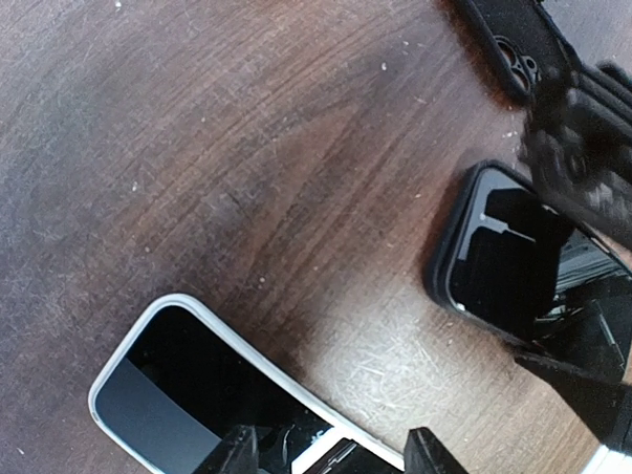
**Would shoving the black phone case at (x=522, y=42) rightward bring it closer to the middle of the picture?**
no

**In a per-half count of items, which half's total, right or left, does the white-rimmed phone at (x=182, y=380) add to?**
left

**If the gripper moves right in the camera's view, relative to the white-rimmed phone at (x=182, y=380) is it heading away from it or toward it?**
away from it

